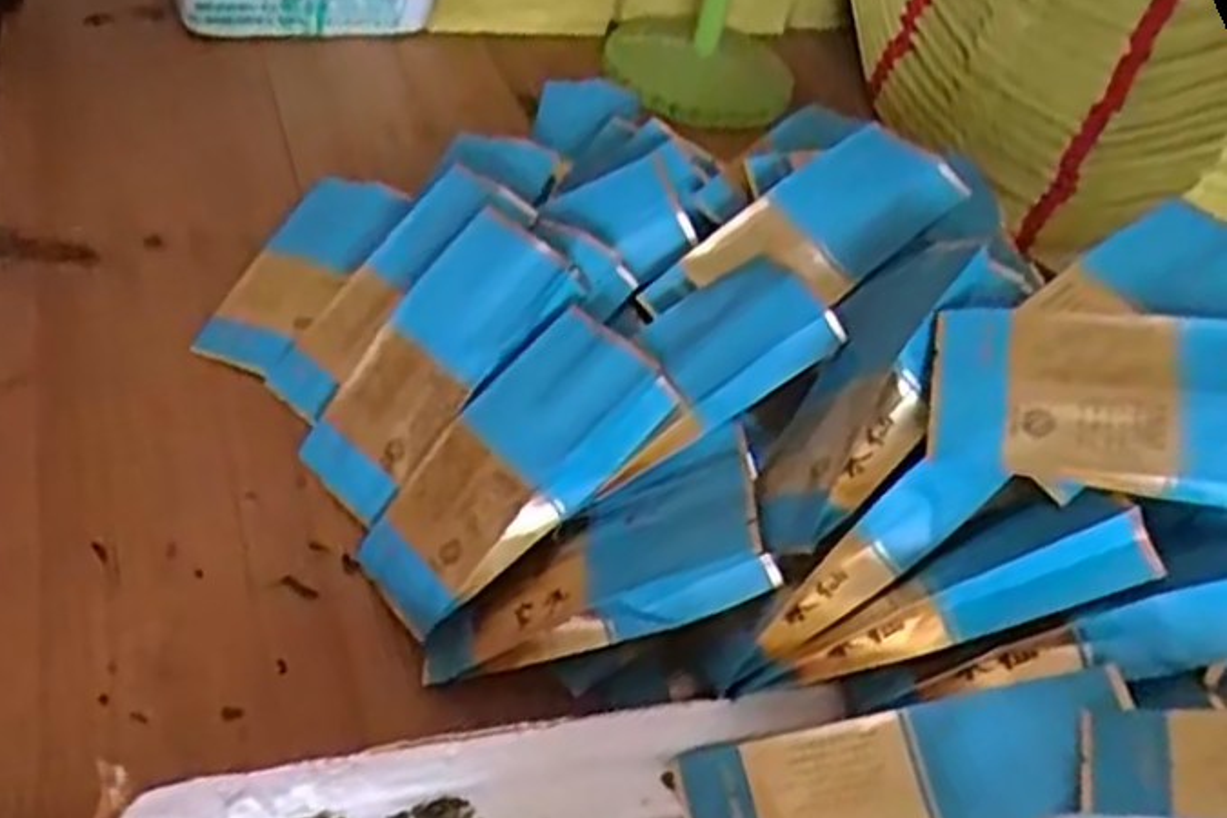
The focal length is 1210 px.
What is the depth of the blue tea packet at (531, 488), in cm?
45.4
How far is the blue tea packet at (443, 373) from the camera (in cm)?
48.8
